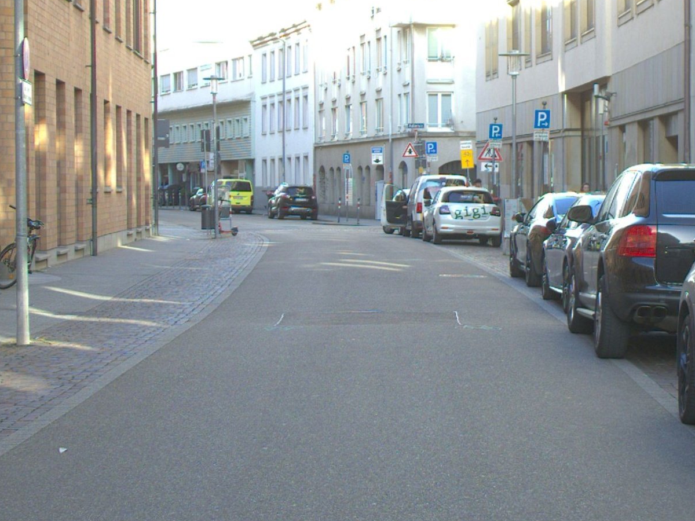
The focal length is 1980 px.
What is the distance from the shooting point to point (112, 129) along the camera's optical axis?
1661 inches

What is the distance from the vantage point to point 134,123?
48.3 meters

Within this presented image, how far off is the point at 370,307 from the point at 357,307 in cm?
15

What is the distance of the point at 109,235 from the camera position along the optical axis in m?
42.4

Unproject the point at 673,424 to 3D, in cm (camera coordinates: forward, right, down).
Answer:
(1236, 203, 102)

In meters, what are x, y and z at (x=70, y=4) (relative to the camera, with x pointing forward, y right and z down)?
(36.07, -5.05, -4.63)

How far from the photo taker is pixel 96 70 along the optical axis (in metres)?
40.4

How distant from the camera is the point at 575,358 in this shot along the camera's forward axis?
54.5ft

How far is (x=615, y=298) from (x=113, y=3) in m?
26.7

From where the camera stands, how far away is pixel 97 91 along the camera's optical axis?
4148cm

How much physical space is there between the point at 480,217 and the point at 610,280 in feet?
102

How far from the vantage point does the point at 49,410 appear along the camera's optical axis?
13261 mm

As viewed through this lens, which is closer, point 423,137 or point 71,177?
point 71,177

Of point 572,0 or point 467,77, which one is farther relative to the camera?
point 467,77

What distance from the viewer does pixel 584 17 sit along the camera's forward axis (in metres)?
51.3

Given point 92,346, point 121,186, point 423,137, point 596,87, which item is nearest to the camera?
point 92,346

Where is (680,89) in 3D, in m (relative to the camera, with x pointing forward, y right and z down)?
(36.55, 6.15, -3.14)

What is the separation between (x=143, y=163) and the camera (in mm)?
50791

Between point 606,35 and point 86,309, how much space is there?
25.4 meters

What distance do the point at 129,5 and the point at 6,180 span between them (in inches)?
789

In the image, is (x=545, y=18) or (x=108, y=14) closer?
(x=108, y=14)

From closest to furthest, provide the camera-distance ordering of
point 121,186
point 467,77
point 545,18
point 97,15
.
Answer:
1. point 97,15
2. point 121,186
3. point 545,18
4. point 467,77

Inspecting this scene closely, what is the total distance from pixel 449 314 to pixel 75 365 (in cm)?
645
